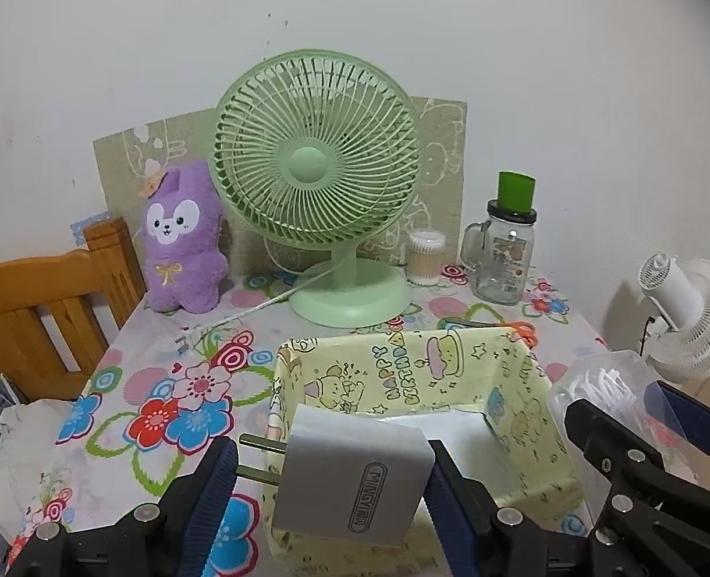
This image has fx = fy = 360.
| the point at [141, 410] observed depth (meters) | 0.321 |
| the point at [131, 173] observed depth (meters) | 0.481 |
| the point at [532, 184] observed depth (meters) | 0.425 |
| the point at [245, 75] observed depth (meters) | 0.285 |
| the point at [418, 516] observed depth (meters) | 0.142 |
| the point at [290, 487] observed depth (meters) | 0.092 |
